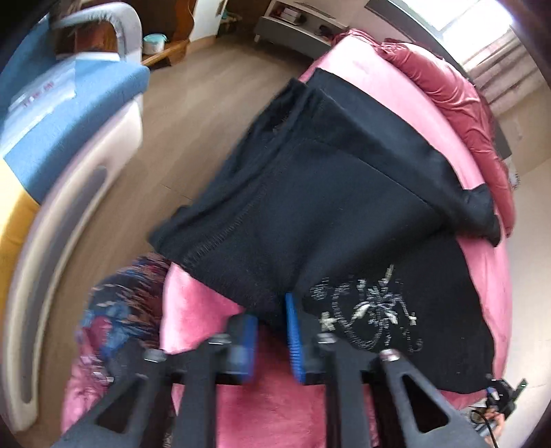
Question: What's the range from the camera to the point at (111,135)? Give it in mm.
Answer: Estimated at 334 millimetres.

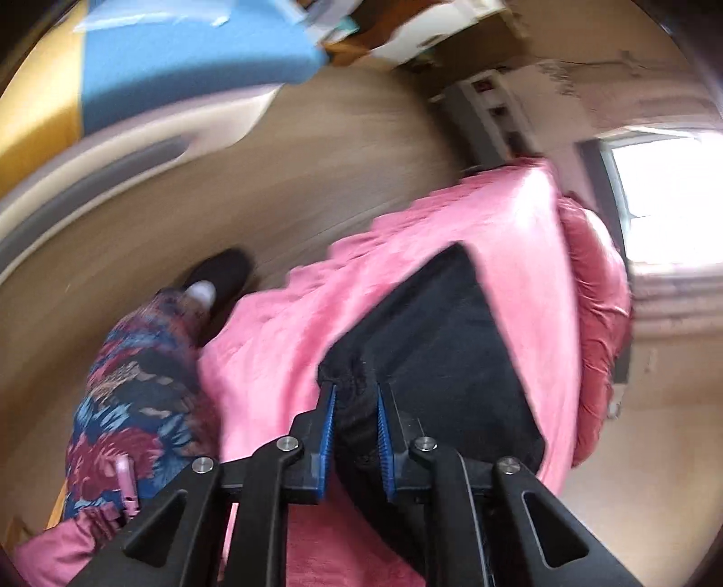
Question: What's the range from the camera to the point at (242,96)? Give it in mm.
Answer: Estimated at 304 millimetres.

